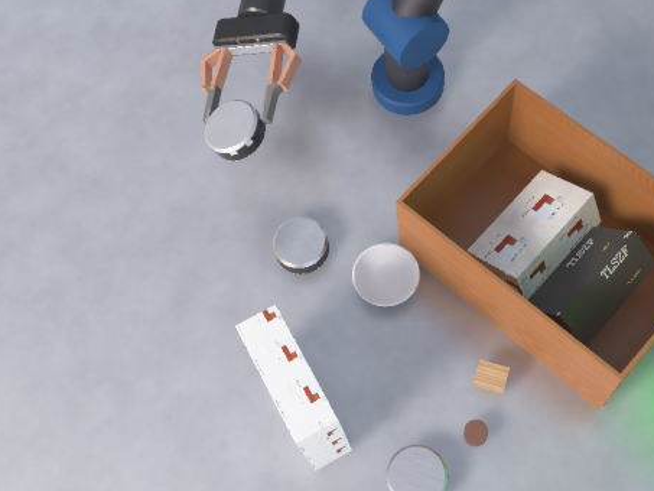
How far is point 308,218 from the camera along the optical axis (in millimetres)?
1444

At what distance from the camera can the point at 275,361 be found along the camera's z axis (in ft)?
3.878

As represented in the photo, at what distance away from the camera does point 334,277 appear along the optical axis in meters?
1.438

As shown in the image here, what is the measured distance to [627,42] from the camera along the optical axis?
1543mm

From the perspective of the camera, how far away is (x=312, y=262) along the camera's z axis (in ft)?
4.644

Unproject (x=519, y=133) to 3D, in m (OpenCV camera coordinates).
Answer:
(0.300, -0.175, 1.449)

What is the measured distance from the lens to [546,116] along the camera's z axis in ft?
4.417

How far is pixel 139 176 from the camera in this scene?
154.2 cm

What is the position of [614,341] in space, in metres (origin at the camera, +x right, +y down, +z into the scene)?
(0.419, 0.140, 1.350)

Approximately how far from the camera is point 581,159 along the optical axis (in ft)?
4.483

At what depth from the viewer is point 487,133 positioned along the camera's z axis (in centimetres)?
139.0

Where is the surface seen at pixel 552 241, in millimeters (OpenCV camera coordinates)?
(320, -5, 1319)
